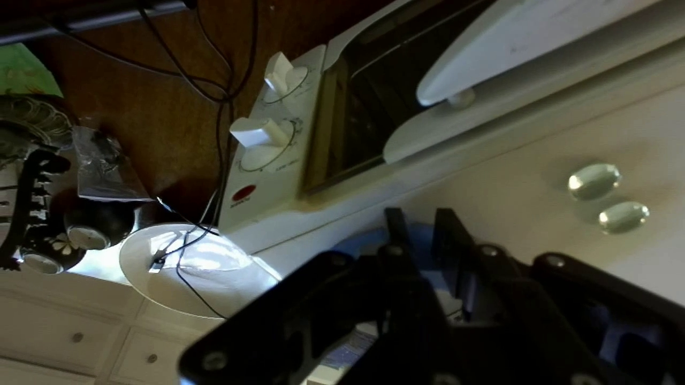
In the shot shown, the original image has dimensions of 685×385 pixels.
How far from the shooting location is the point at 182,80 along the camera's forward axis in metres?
0.361

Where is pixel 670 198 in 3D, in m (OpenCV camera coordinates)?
(0.137, 0.002, 0.166)

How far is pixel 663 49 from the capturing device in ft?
0.426

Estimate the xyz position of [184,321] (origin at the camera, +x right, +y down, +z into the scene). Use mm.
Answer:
(-662, 524, 1615)

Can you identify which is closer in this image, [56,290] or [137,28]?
[137,28]

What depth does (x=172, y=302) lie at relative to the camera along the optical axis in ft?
1.910

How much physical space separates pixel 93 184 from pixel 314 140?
274 millimetres

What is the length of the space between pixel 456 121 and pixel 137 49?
0.309 metres

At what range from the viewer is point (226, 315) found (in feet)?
1.998

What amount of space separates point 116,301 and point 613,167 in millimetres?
1717

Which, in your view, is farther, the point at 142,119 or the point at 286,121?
the point at 142,119

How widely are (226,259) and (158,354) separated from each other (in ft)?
3.983

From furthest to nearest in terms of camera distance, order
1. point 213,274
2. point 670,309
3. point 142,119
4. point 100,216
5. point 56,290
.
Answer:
point 56,290 > point 213,274 > point 100,216 > point 142,119 > point 670,309

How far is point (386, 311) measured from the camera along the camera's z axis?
10.0cm

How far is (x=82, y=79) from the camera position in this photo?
36.4 cm

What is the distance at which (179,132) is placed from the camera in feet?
1.324

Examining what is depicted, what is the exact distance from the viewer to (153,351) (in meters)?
1.477

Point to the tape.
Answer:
[360, 239]
